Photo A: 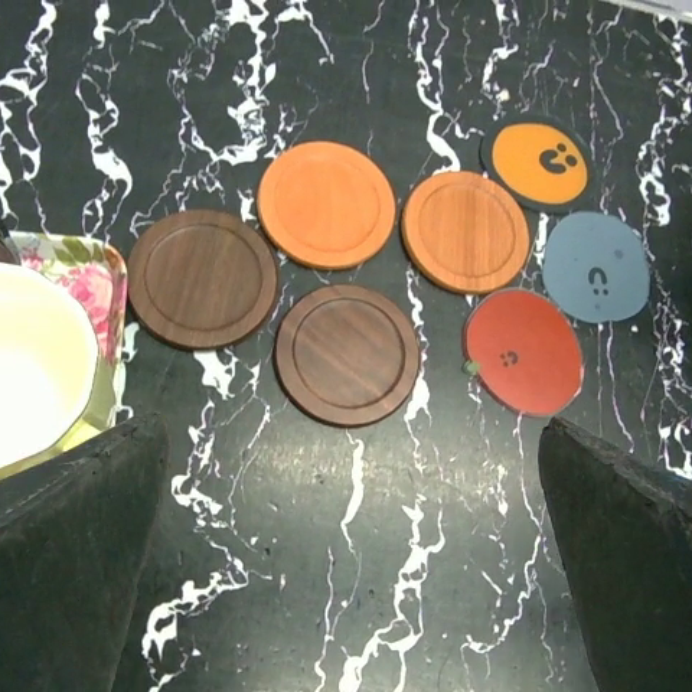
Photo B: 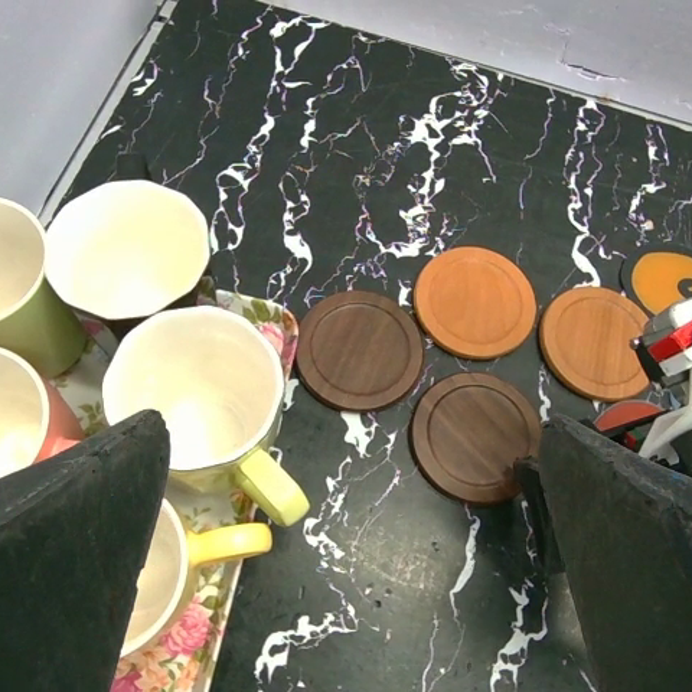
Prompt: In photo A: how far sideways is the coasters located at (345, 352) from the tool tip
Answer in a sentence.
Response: Measured sideways from the fingers, the position of the coasters located at (345, 352) is 0.8 centimetres left.

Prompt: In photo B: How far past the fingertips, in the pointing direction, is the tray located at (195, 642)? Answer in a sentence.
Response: Measured along the approach axis, the fingertips are short of the tray located at (195, 642) by 1.7 centimetres.

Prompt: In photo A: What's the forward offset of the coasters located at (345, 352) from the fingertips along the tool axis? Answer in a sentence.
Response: Along where the gripper points, the separation between its tips and the coasters located at (345, 352) is 16.3 centimetres.

